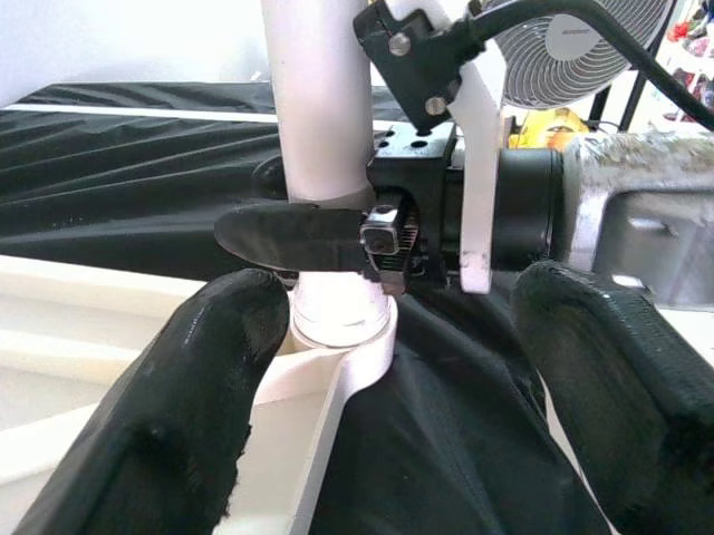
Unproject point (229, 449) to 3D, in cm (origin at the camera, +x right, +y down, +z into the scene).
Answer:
(-2.0, 2.9, 7.0)

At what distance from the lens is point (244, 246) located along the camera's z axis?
0.182 m

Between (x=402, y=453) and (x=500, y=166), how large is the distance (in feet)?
0.504

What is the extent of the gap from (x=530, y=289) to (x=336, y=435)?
171 mm

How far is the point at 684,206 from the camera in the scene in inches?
4.71

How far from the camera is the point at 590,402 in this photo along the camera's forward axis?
0.071m

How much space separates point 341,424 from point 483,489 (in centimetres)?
7.8

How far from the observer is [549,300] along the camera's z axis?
0.081 meters

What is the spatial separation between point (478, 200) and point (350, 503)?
0.152 meters

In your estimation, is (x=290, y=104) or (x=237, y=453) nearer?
(x=237, y=453)

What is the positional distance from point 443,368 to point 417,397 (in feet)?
0.087

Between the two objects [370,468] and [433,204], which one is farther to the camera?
[370,468]

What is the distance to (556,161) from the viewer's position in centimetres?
14.1

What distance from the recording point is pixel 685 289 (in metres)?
0.128

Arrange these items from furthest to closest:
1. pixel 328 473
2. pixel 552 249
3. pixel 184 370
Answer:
pixel 328 473 → pixel 552 249 → pixel 184 370

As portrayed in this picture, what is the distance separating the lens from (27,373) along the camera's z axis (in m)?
0.254

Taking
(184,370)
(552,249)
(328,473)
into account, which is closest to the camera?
(184,370)

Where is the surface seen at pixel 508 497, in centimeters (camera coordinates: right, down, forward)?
(7.2, 11.1, 20.7)

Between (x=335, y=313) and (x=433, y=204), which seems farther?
(x=335, y=313)

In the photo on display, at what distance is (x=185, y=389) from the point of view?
0.061 m

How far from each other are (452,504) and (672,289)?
138mm

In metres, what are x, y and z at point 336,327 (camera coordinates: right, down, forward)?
(-0.010, 0.031, 0.224)

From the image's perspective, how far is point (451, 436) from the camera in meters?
0.232
